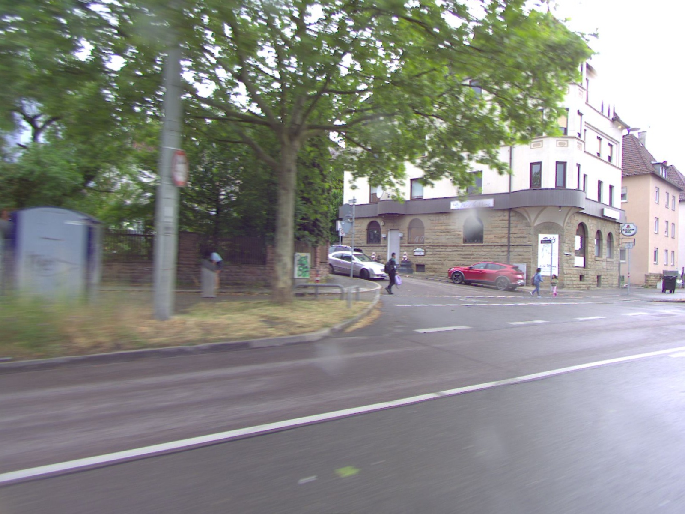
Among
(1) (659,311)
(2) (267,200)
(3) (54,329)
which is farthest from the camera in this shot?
(2) (267,200)

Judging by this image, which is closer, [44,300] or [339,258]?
[44,300]

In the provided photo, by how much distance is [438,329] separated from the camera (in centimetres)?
879

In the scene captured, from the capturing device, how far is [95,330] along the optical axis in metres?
5.95

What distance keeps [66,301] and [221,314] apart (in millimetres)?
2439

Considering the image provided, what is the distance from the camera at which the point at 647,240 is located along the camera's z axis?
3938 centimetres

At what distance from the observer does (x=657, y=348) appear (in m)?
7.68

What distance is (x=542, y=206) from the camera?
26.4 meters

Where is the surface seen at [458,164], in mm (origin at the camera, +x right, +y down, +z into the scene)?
(3208, -2454, 11668)

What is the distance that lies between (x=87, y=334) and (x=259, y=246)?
10.7 metres

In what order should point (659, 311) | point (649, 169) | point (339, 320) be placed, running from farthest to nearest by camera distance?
point (649, 169) > point (659, 311) > point (339, 320)

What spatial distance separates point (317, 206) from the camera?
1547cm

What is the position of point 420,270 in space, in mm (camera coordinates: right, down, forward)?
(5868, 936, 31835)

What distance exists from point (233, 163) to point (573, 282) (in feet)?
78.9

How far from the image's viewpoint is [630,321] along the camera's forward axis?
11.2m

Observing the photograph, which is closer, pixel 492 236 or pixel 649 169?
pixel 492 236

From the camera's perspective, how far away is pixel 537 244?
2721cm

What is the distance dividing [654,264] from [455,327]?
4263 cm

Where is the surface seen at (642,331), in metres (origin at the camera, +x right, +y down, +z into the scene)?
(6.75, 1.62, 9.50)

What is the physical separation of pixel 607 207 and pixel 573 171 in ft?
21.4

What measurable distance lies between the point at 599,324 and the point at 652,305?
8092mm

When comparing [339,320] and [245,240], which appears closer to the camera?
[339,320]

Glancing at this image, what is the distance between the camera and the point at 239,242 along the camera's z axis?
16234 mm
